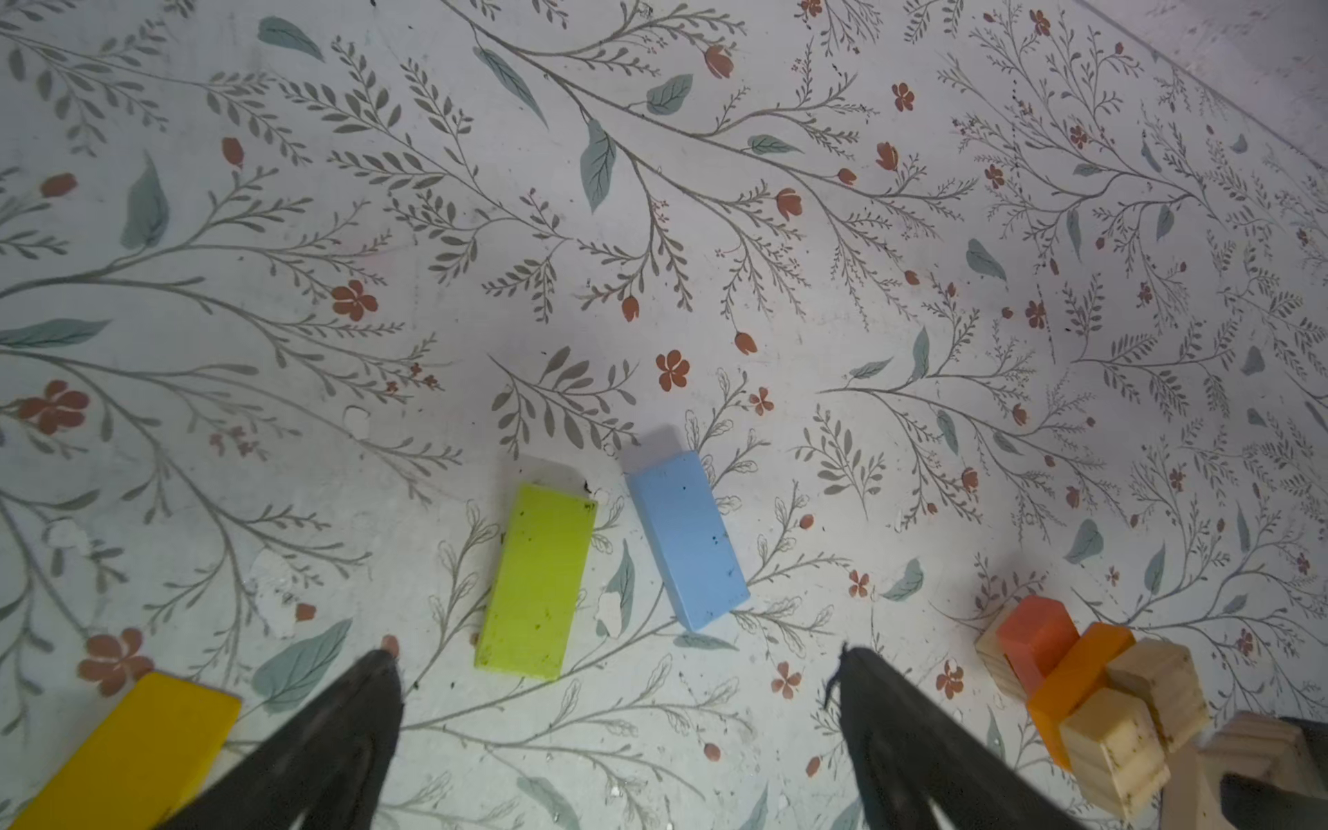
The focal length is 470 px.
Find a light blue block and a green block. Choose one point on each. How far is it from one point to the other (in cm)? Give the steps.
Light blue block: pixel (687, 538), depth ≈ 18.5 cm
Green block: pixel (535, 582), depth ≈ 16.7 cm
Gap across the image ≈ 5.7 cm
Depth gap = 18.5 − 16.7 = 1.8 cm
Distance = √(gap across the image² + depth gap²) = √(5.7² + 1.8²) = 6.0 cm
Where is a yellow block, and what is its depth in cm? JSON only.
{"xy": [137, 748], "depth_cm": 13.2}
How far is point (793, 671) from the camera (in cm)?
20.6
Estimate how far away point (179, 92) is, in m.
0.17
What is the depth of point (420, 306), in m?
0.18
